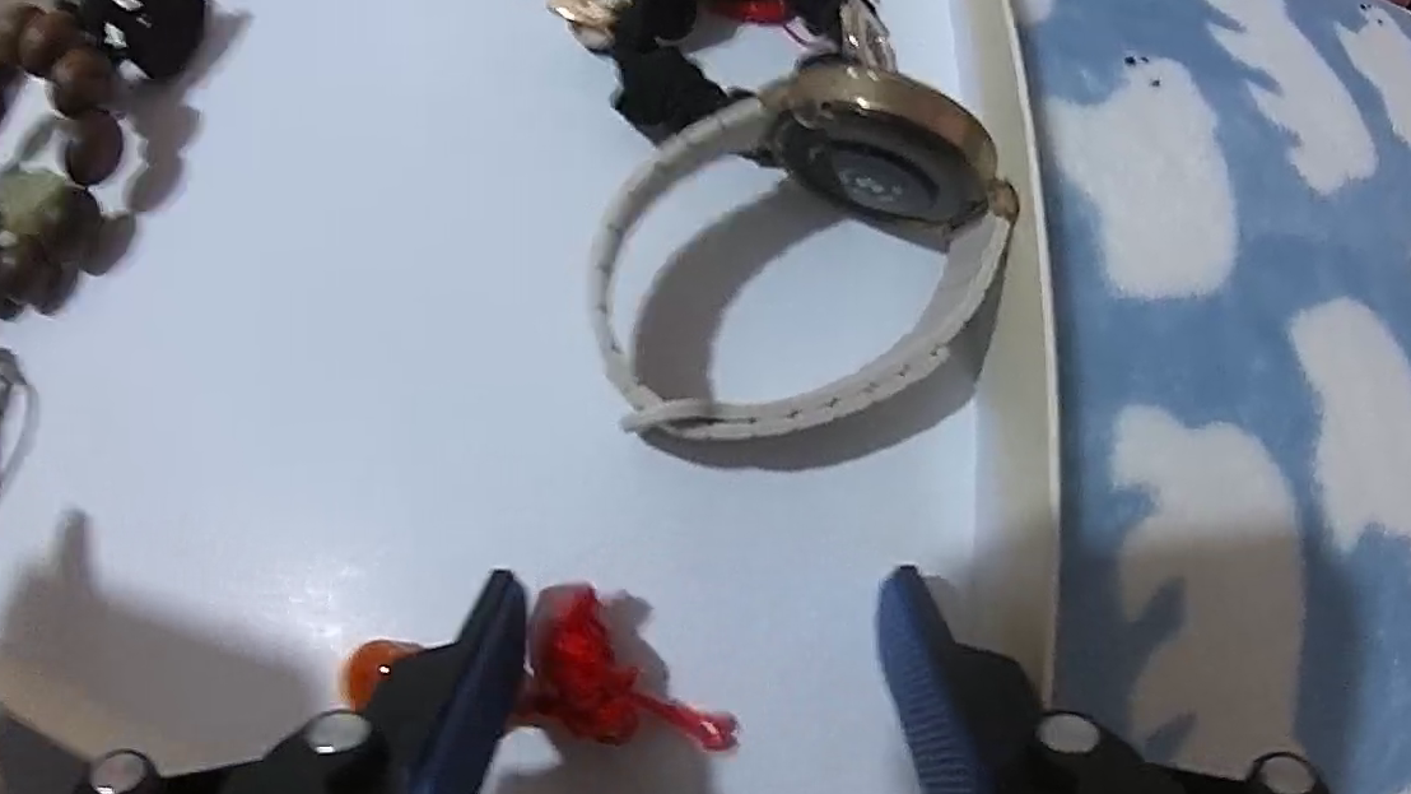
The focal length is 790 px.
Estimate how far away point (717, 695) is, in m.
0.129
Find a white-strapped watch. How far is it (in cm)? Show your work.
Position in the image: (862, 134)
Edge pixels: (697, 123), (888, 398)
Size in pixels = √((888 − 697)² + (398 − 123)²) = 335 px
Real size ≈ 5.6 cm
Distance from the camera = focal length × real size ÷ size in pixels = 790 × 5.6 ÷ 335 = 13.2 cm
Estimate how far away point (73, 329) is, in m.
0.159
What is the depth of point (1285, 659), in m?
0.124
